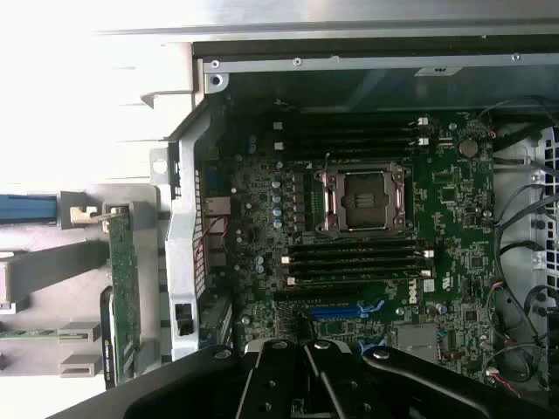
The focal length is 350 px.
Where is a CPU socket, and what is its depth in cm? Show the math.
Location: (363, 194)
Edges: (324, 201), (403, 198)
Size in pixels = √((403 − 324)² + (201 − 198)²) = 79 px
True size ≈ 8.4 cm
Distance = focal length × true size ÷ size in pixels = 350 × 8.4 ÷ 79 = 37.2 cm
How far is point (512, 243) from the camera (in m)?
0.375
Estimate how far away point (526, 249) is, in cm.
38.2
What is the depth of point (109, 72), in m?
0.369
